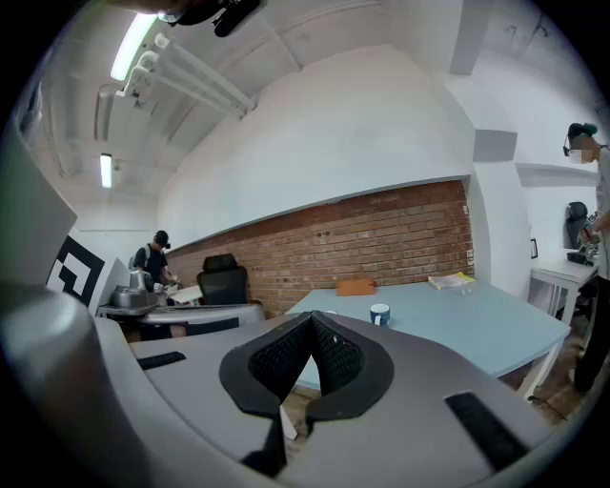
- closer: the point at (347, 211) or the blue cup seen at (379, 314): The blue cup seen at (379, 314)
- spatial distance the blue cup seen at (379, 314) to the point at (436, 315): 267 mm
- distance from camera to the point at (436, 315): 443 mm
- camera depth of the point at (279, 187): 1095 mm
- the point at (275, 338) depth value: 74 mm
- measured distance the point at (232, 169) to the point at (275, 338): 1745 mm
